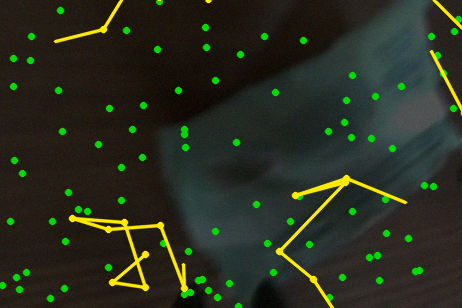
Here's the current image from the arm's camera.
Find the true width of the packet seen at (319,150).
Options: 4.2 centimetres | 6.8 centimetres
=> 6.8 centimetres
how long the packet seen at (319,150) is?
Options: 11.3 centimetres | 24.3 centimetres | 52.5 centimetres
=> 11.3 centimetres
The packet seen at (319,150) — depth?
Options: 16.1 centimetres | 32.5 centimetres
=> 16.1 centimetres
